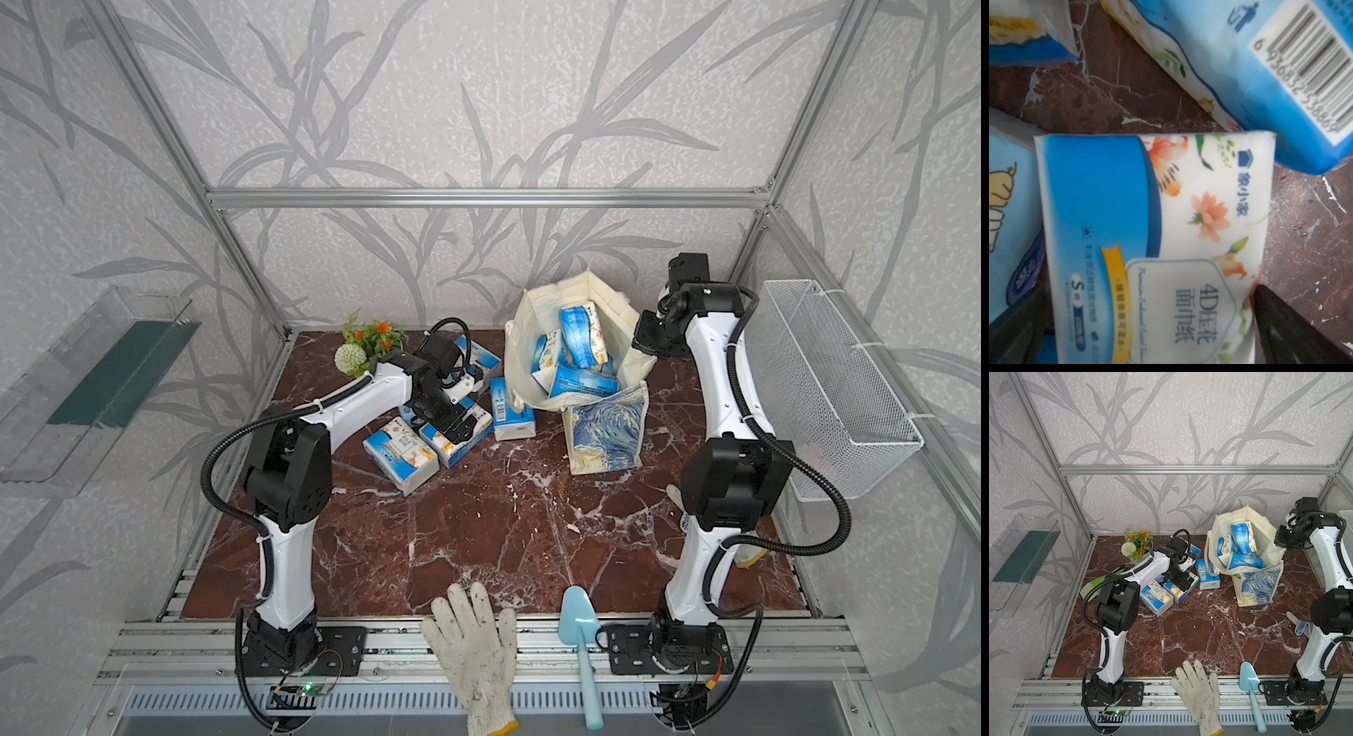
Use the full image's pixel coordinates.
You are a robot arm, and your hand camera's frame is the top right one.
Please find the distance between the floral pack seen at column 1155, row 205 and the gripper's fingertips. Round it. Don't use digits.
Five centimetres.
